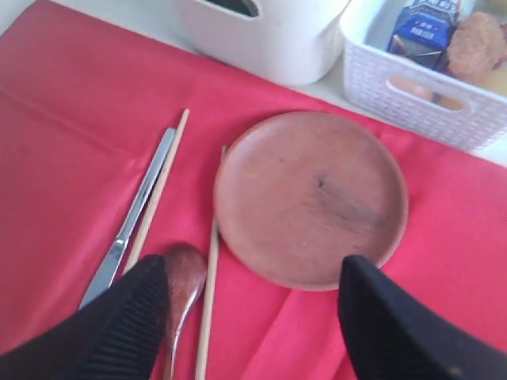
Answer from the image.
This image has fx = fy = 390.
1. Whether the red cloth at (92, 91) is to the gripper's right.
no
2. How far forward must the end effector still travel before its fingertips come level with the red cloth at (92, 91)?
Approx. 282 mm.
